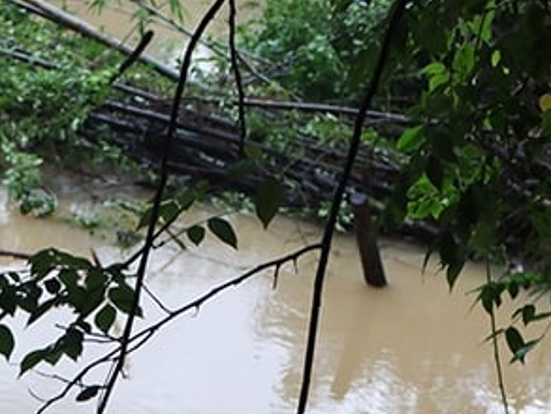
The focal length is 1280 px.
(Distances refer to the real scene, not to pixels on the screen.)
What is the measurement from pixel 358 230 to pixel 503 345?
2.95 ft

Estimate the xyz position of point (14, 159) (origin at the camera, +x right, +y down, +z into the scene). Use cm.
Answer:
(-129, -24, 649)

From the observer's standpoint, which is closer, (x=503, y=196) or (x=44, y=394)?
(x=503, y=196)

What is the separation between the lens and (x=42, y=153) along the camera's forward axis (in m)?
6.94

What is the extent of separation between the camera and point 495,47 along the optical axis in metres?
1.32

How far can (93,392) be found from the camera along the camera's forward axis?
1.26 m

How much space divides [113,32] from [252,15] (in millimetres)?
1578

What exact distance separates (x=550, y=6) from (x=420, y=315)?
165 inches

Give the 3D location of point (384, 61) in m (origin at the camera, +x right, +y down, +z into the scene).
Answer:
(0.10, -0.13, 1.17)

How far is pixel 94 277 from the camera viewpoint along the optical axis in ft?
4.00

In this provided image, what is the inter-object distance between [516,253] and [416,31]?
5.03m

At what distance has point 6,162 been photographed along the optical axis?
6.76m

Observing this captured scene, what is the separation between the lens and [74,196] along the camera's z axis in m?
6.68

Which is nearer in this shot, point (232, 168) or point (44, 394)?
point (232, 168)

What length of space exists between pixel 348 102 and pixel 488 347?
5.48 ft

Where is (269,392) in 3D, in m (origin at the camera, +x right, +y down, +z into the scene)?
(-0.02, 0.70, 4.84)

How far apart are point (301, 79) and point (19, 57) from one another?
1508 millimetres

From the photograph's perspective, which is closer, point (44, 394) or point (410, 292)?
point (44, 394)

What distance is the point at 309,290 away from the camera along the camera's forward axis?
18.4 feet

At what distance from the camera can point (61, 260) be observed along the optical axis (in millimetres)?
1217

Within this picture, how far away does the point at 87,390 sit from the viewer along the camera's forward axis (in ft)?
4.09

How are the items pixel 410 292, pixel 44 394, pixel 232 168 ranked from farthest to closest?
pixel 410 292 > pixel 44 394 > pixel 232 168

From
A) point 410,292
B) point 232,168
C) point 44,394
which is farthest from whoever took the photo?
point 410,292
